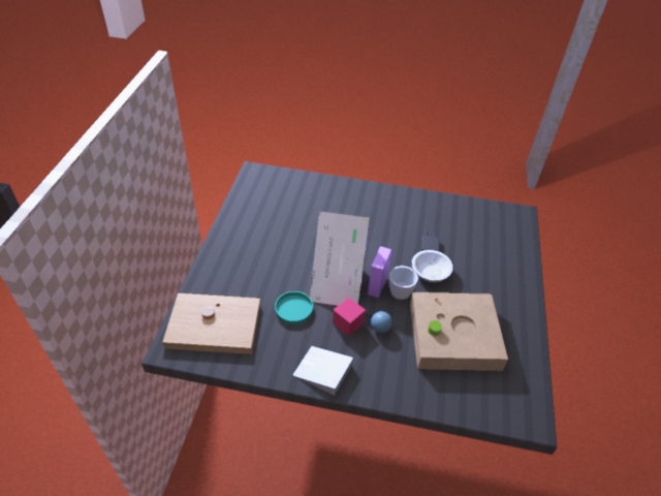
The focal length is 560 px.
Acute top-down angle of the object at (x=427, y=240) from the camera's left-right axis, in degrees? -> 81°
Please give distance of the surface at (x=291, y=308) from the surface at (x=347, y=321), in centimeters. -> 12.6 cm
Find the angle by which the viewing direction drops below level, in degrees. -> 46°
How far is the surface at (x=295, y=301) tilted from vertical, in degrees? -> 88°
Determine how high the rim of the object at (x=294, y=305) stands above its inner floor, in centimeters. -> 1.1 cm
